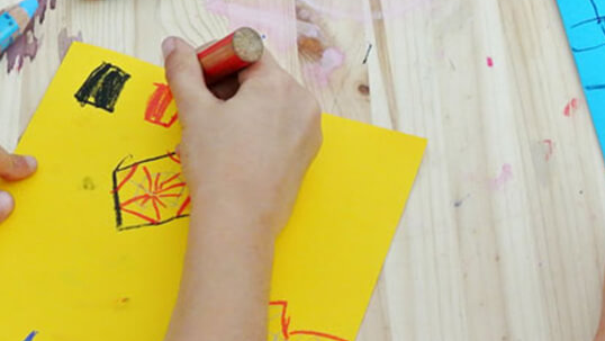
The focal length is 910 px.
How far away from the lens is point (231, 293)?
1.88ft

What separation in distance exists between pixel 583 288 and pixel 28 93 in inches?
16.5

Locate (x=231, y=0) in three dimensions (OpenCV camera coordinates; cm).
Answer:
(-6, -14, 74)

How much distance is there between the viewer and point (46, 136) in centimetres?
66

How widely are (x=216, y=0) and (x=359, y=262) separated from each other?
25cm

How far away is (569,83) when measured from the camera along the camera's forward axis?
74 centimetres

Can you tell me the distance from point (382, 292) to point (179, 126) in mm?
192

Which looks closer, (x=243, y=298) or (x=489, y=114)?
(x=243, y=298)

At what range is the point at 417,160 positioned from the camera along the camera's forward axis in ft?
2.24

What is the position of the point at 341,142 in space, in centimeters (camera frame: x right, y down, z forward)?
(3, -2, 68)

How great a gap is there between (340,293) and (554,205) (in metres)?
0.17

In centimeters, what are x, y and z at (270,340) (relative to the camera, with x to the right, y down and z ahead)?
(-2, 11, 60)

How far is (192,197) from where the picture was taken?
2.06 ft

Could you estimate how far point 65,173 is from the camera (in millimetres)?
646

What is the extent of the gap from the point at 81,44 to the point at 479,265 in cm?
34

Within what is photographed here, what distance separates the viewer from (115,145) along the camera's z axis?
2.18ft

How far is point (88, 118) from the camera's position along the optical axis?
67 cm

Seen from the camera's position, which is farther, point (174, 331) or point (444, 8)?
point (444, 8)

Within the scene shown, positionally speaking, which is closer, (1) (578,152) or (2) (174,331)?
(2) (174,331)

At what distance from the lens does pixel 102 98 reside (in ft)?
2.24

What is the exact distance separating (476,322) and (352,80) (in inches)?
8.1
